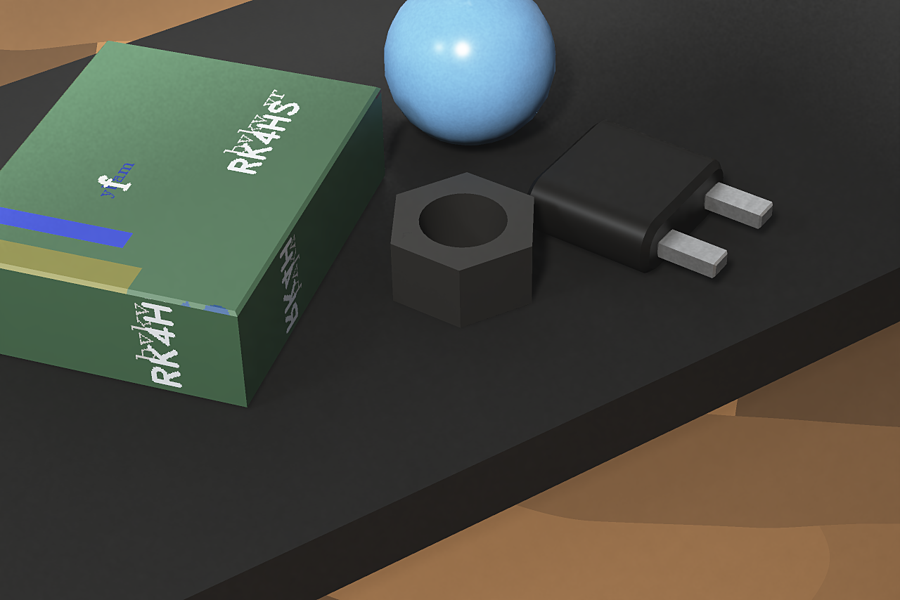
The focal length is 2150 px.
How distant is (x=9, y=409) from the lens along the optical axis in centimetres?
47.0

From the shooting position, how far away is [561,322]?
19.26 inches

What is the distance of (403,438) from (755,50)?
0.175 meters

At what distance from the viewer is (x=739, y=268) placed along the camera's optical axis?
50.3 cm

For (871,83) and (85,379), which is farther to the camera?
(871,83)

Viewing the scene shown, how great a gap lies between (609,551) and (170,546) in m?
0.094

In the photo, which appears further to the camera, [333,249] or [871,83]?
[871,83]

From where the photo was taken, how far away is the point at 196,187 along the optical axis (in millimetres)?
485

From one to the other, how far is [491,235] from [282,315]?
0.057m

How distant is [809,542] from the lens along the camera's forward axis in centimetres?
46.0

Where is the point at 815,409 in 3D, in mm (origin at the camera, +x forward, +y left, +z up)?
(491, -84, -25)

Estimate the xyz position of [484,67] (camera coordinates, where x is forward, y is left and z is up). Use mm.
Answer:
(514, -8, 56)

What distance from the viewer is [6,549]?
0.438m

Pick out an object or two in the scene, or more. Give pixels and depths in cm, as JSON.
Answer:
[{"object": "nut", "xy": [463, 272], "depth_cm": 47.8}, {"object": "ball", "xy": [470, 67], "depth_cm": 51.4}]

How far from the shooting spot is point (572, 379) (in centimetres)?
47.4

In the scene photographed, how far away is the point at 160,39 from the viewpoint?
58.4 centimetres

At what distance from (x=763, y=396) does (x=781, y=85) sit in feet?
0.340

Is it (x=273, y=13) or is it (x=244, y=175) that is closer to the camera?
(x=244, y=175)
